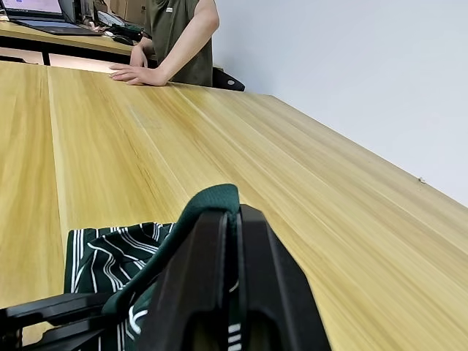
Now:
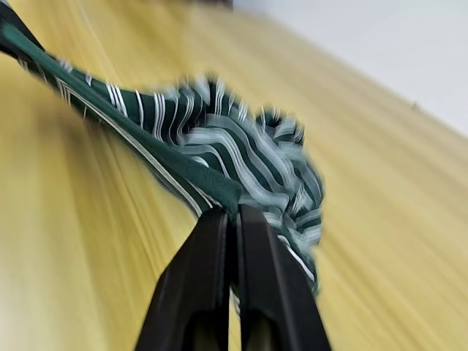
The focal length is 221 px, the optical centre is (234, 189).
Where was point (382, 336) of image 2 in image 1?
out of view
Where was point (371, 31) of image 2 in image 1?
[383, 108]
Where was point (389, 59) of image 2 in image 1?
[403, 133]
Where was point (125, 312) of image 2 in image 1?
out of view
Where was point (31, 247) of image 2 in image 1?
out of view
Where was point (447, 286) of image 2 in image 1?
out of view
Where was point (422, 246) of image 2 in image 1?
out of view
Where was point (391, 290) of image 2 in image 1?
out of view
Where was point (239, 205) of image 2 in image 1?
on the gripper
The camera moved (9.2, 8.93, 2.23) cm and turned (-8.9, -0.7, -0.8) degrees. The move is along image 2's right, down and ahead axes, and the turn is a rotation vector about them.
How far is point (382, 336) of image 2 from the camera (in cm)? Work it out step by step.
Same point in image 1: out of view, so can't triangulate
Depth by eye: about 18.5 cm
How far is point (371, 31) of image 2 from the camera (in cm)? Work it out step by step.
Same point in image 1: (383, 108)
Lens distortion: small
Without the rotation = (383, 108) rotated by (8.9, 0.7, 0.8) degrees = (400, 68)
Shift in y = 68 - 31 = 37 px
Pixels from centre = 68 - 189 = -121 px
Depth = (focal length * move down - pixels from centre * move ahead) / shift = (221 * 8.93 - (-121) * 2.23) / 37 = (1973.53 - (-269.83)) / 37 = 2243.36 / 37 = 60.6 cm
